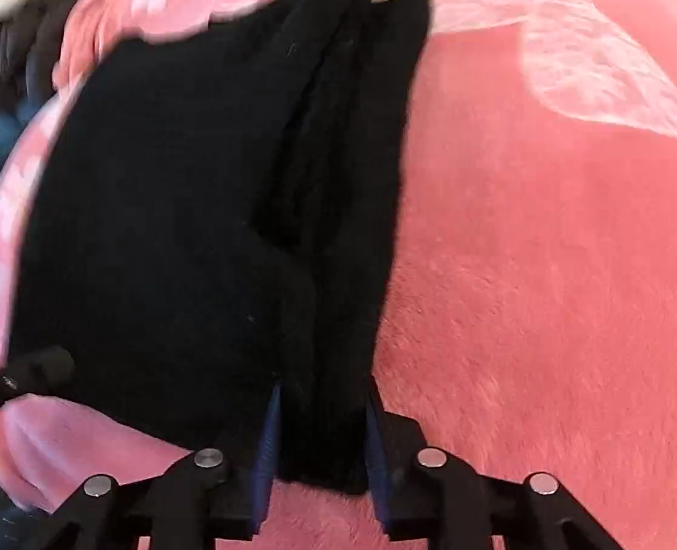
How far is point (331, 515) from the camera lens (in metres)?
0.117

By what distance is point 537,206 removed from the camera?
0.417 ft

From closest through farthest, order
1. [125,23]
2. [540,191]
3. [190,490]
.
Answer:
[190,490] < [540,191] < [125,23]

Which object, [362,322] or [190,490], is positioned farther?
[362,322]

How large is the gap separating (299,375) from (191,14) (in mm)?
379

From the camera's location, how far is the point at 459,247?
0.429 ft

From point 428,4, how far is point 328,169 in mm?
128

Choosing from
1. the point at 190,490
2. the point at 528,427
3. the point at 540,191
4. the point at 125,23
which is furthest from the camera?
the point at 125,23

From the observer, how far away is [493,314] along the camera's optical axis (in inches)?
4.77

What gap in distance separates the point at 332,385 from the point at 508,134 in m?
0.123

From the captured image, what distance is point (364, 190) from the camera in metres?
0.138

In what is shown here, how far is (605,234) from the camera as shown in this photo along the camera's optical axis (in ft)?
0.382

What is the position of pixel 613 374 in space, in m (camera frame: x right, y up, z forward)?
(0.099, -0.034, 0.103)

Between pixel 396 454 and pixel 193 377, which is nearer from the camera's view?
pixel 396 454

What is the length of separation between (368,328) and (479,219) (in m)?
0.058

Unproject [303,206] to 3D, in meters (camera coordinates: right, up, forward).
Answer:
(-0.013, 0.025, 0.136)

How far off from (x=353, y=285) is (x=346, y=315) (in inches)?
0.42

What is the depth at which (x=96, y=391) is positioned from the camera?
138 millimetres

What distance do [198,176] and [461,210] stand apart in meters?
0.104

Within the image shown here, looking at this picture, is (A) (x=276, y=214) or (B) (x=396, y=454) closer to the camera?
(B) (x=396, y=454)

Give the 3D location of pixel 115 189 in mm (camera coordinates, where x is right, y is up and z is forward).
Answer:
(-104, 41, 150)

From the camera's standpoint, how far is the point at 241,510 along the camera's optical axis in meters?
0.061

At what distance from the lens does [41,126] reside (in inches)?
14.26
